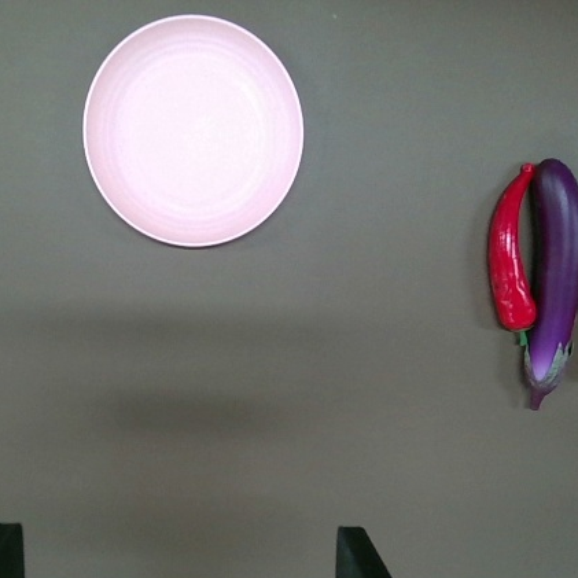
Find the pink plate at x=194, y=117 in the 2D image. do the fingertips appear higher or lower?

lower

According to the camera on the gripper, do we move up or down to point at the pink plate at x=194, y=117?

up

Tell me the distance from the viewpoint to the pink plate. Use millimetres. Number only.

489

